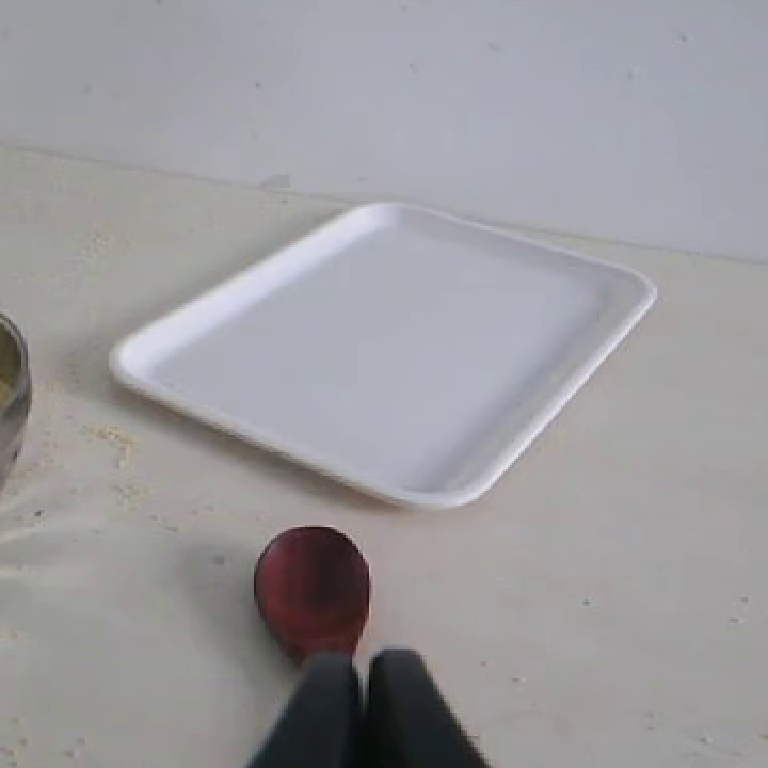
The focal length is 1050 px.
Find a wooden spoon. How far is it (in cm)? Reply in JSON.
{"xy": [316, 587], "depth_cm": 37.4}
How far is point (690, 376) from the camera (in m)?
0.536
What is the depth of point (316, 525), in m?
0.390
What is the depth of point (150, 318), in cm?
55.0
